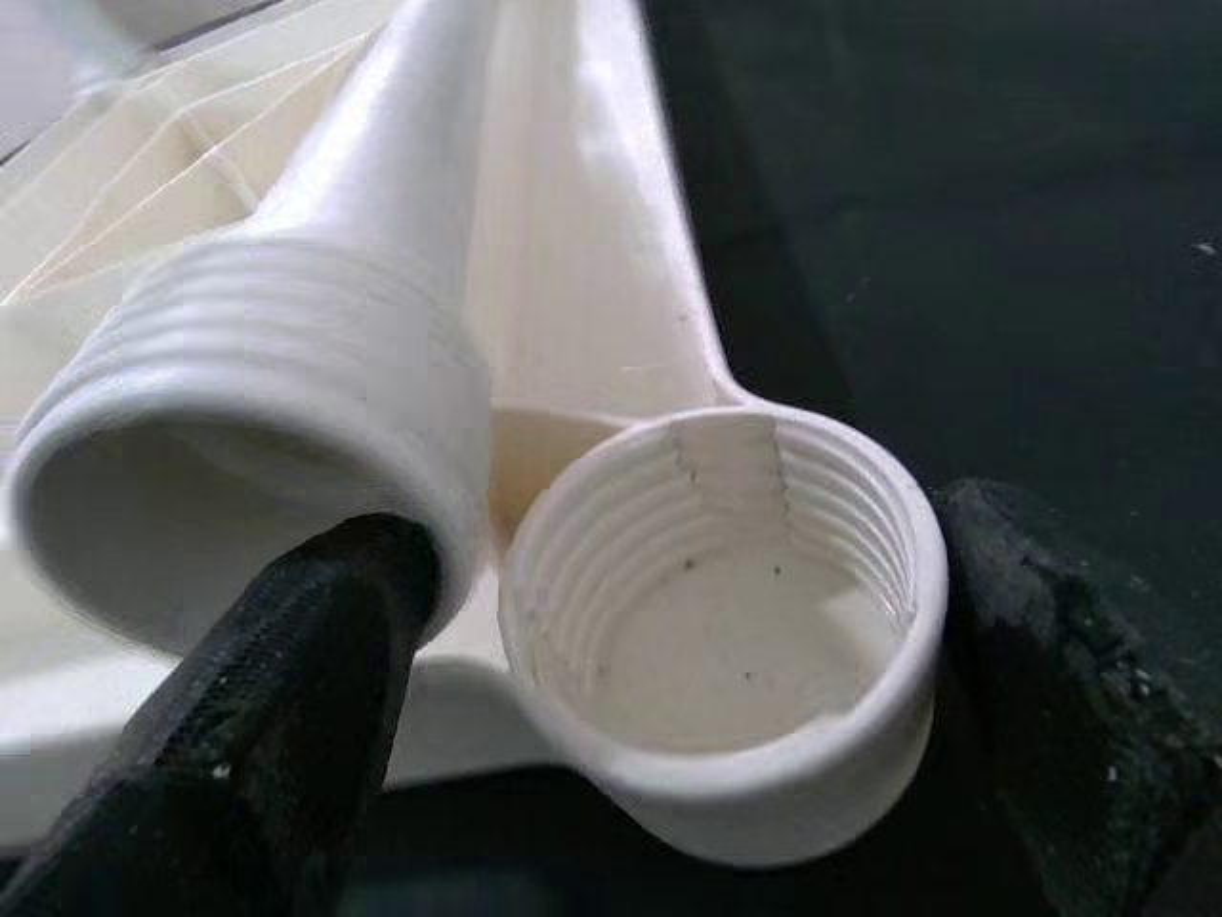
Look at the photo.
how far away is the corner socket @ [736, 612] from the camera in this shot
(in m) 0.123 meters
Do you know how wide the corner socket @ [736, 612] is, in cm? 4.8 centimeters
